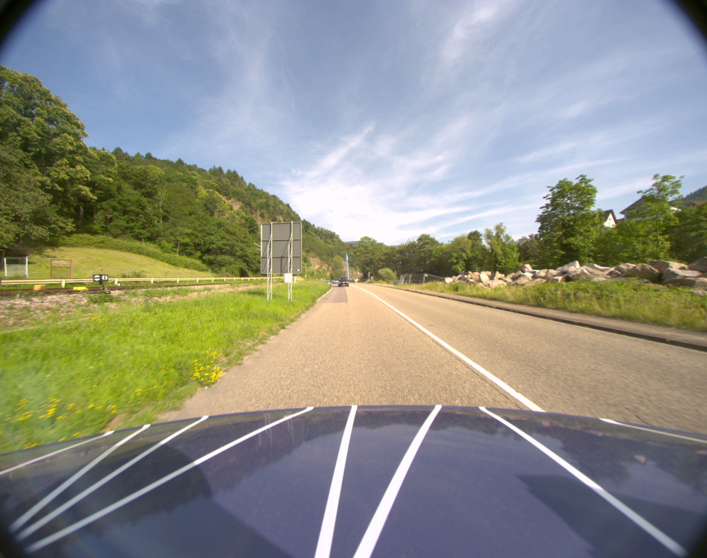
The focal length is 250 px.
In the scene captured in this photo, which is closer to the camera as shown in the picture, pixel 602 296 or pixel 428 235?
pixel 602 296

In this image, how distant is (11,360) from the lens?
3981mm

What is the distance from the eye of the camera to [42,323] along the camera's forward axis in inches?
264

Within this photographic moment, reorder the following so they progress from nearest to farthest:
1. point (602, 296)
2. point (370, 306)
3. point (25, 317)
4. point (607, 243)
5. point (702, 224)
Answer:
1. point (25, 317)
2. point (602, 296)
3. point (370, 306)
4. point (607, 243)
5. point (702, 224)

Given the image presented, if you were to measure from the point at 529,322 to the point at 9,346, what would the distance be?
12972mm

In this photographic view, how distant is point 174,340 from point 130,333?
1.64 meters

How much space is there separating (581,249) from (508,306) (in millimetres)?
27603

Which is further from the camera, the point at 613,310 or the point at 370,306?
the point at 370,306

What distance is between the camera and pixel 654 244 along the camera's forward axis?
82.9 feet

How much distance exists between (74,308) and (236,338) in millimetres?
6987

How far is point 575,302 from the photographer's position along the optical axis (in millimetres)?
9371

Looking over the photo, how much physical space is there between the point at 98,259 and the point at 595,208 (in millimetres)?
69755

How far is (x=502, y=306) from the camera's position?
40.1 ft

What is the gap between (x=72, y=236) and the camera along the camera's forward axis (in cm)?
4218

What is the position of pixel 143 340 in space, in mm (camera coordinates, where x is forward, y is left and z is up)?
(5423, 4624, -1281)

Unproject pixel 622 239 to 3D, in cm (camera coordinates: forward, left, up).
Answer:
(2753, -2969, 463)

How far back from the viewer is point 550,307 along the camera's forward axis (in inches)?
385

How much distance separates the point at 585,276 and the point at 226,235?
190ft

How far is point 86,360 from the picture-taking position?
4.09 metres

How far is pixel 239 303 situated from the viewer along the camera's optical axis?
41.3ft

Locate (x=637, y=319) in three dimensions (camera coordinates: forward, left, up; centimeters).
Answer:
(687, -781, -104)

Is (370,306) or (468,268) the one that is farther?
(468,268)

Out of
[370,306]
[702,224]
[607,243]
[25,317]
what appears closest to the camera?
[25,317]
